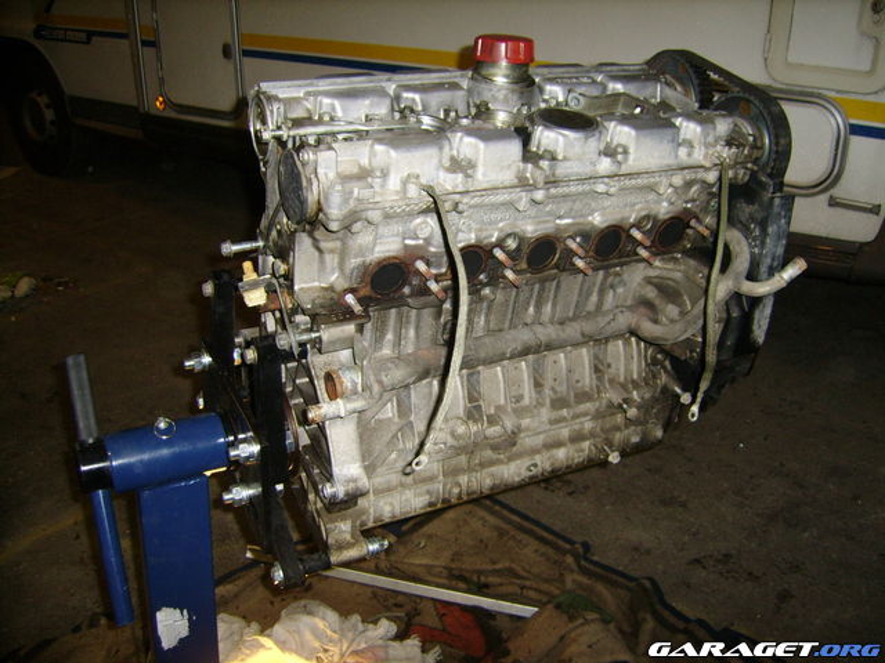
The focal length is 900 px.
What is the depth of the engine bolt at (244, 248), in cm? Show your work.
Opposite edges: (219, 248), (263, 247)
Real size: about 4.6 cm
Size in the image = sqrt((263 - 219)^2 + (248 - 247)^2) = 44 px
Depth = focal length * real size / size in the image = 900 * 4.6 / 44 = 94.1 cm
